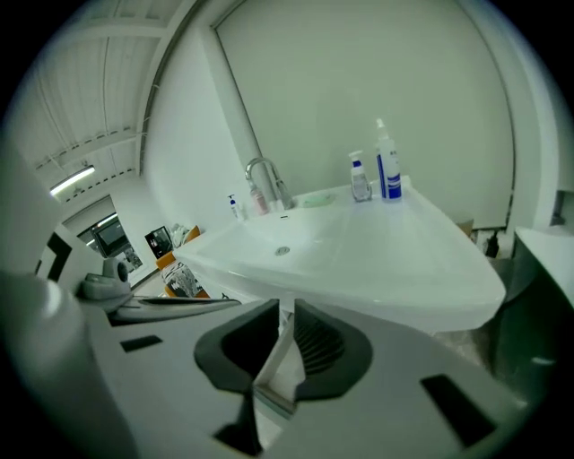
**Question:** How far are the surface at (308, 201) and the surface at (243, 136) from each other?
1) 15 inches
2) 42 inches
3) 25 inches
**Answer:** 3) 25 inches

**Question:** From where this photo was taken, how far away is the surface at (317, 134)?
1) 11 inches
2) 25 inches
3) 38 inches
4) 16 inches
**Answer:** 2) 25 inches

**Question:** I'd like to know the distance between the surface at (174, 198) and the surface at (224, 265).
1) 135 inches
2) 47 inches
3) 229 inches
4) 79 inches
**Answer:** 4) 79 inches

